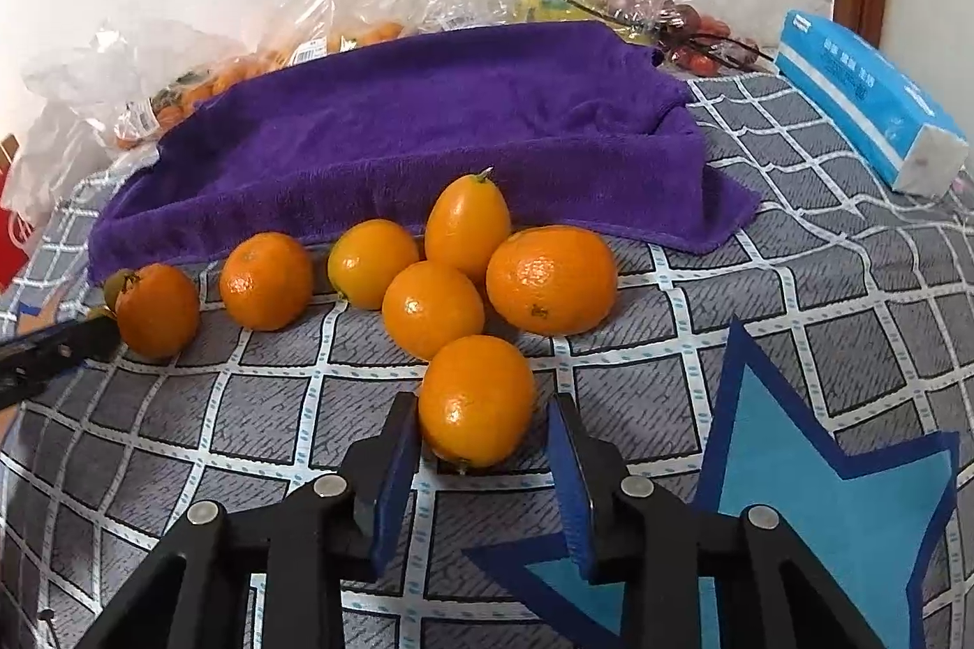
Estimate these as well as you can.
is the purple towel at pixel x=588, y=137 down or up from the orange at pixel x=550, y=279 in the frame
Up.
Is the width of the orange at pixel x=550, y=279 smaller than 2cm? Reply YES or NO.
NO.
